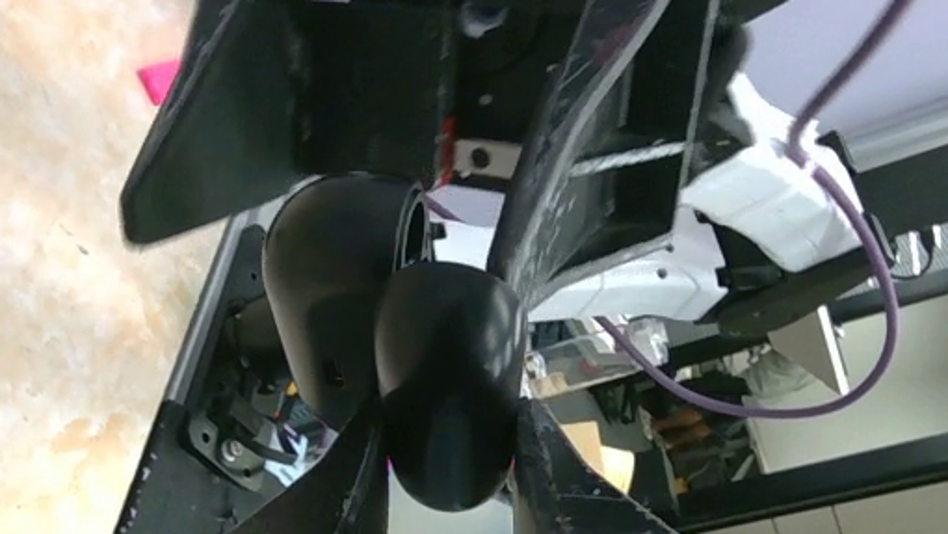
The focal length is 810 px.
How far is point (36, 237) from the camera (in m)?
0.415
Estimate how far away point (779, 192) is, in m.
0.412
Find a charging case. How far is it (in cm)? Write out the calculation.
Pixel: (450, 380)
Edge pixels: (448, 265), (448, 510)
Span in the image = 510 - 265 = 245 px
True span ≈ 4.3 cm
Depth = focal length · true span / span in the image = 810 · 4.3 / 245 = 14.2 cm
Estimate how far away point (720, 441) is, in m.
5.043
